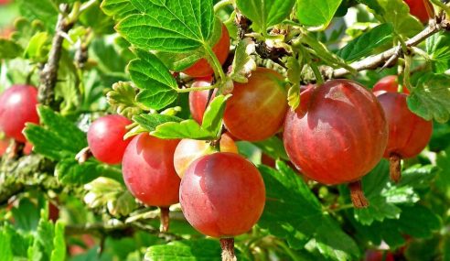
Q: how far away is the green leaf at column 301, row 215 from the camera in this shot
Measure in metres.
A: ~0.238 m
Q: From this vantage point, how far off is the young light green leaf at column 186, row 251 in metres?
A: ~0.227 m
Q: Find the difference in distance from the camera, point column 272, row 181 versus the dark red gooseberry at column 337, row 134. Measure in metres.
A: ~0.049 m
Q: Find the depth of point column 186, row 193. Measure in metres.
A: ~0.192 m
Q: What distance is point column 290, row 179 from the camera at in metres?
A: ~0.238 m
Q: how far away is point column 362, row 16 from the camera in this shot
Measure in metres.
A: ~0.271 m
